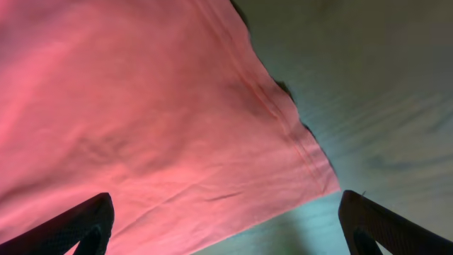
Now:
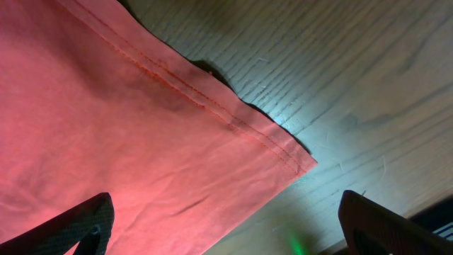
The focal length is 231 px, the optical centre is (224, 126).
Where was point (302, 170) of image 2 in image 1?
[327, 191]
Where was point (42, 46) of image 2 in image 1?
[181, 42]
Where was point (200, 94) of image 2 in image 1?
[273, 108]
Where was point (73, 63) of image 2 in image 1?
[196, 60]
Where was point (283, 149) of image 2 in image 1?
[317, 168]
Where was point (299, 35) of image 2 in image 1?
[360, 85]
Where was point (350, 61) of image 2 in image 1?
[390, 114]
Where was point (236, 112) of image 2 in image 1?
[293, 129]
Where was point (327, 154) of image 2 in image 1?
[348, 183]
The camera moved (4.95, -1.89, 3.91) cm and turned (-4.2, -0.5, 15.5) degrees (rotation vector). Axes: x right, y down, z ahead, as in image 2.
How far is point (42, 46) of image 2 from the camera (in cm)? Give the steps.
In image 1: (181, 42)
Lens distortion: small
With the camera's turn undone = (181, 42) rotated by (4.2, 0.5, -15.5) degrees = (158, 38)
Parallax in x = 158 - 42 = 116 px
Pixels from centre = 158 - 224 = -66 px
Depth = (focal length * move right - pixels from centre * move ahead) / parallax = (231 * 4.95 - (-66) * 3.91) / 116 = (1143.45 - (-258.06)) / 116 = 1401.51 / 116 = 12.1 cm
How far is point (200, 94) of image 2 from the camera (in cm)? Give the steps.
In image 1: (273, 108)
Lens distortion: small
With the camera's turn undone = (273, 108) rotated by (4.2, 0.5, -15.5) degrees = (267, 78)
Parallax in x = 267 - 200 = 67 px
Pixels from centre = 267 - 224 = 43 px
Depth = (focal length * move right - pixels from centre * move ahead) / parallax = (231 * 4.95 - 43 * 3.91) / 67 = (1143.45 - 168.13) / 67 = 975.32 / 67 = 14.6 cm
